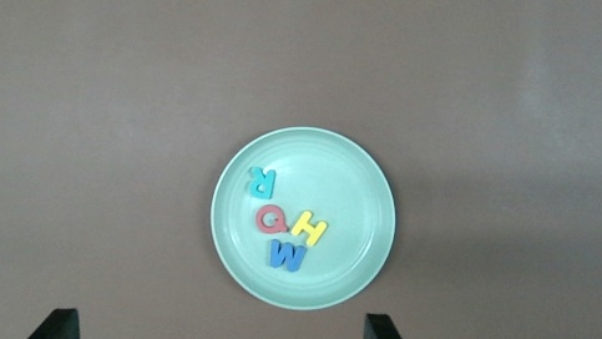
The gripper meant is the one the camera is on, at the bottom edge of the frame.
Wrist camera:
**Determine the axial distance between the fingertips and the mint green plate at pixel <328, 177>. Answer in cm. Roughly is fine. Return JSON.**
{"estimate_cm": 38}

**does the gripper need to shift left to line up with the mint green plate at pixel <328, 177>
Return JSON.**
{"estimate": false}

